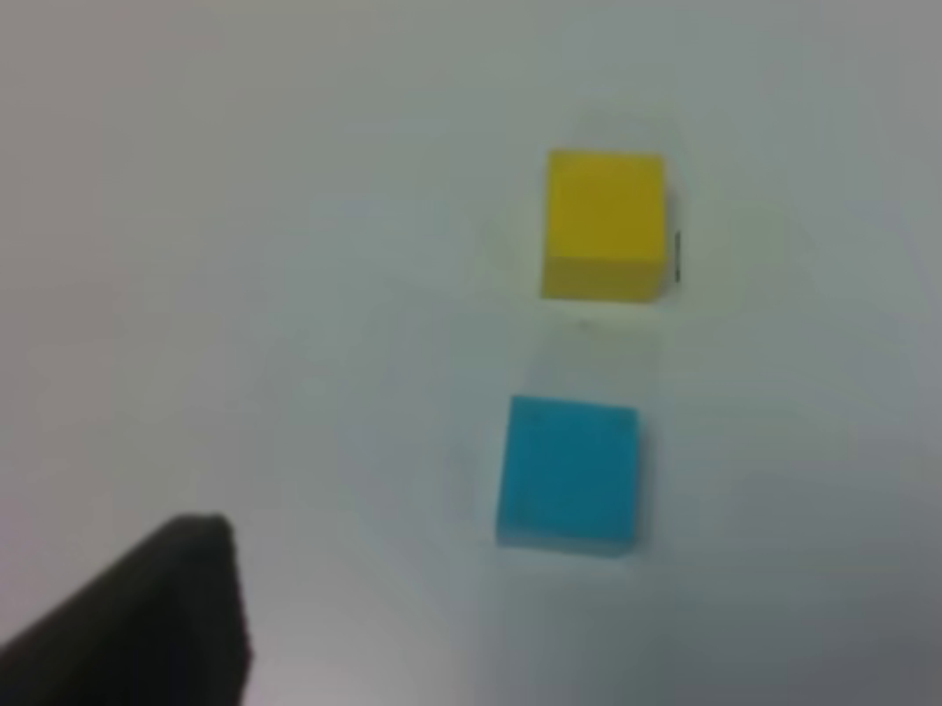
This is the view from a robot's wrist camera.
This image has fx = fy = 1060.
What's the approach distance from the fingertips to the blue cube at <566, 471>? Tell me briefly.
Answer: Approx. 16.3 cm.
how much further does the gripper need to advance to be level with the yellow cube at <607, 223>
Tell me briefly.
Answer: Around 21.9 cm to go.
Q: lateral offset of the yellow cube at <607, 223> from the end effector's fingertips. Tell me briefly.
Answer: Should be 1.2 cm right.
